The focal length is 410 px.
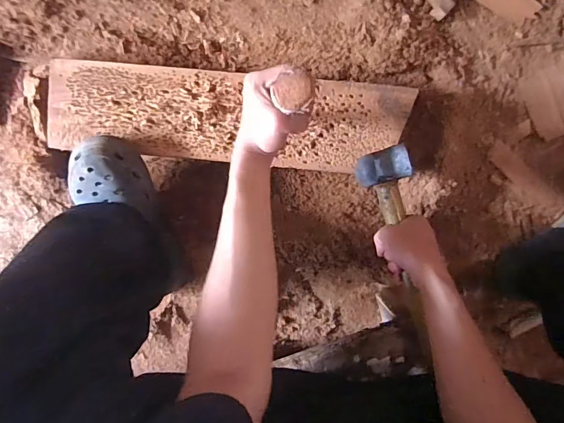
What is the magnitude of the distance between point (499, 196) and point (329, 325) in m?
0.361

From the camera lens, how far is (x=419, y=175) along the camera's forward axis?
24.95 inches

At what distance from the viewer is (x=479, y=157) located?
0.656 m

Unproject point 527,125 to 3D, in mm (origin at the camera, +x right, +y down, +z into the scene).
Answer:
(392, -136, 635)

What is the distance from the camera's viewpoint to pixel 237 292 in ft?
1.204

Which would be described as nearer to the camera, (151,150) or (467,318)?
(467,318)

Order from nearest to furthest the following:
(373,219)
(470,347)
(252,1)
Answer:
(470,347) < (252,1) < (373,219)

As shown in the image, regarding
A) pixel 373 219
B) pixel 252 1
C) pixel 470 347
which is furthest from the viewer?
pixel 373 219

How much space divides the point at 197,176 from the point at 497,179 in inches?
19.58

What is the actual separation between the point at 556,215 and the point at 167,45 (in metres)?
0.691

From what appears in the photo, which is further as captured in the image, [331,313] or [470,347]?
[331,313]

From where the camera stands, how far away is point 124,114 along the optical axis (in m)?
0.564

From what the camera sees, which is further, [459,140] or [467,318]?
[459,140]

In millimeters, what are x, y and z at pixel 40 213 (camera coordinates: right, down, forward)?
(-370, 2, 631)

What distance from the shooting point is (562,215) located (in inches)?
27.07

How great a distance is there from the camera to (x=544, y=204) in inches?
26.95

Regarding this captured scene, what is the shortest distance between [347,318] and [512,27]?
0.528 metres

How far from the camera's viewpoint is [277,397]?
519mm

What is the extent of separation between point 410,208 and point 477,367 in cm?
27.9

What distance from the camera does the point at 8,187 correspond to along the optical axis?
61.6cm

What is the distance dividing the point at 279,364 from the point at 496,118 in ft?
1.640

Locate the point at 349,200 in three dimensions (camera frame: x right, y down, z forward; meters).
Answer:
(0.107, -0.018, 0.640)

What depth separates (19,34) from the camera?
0.570m
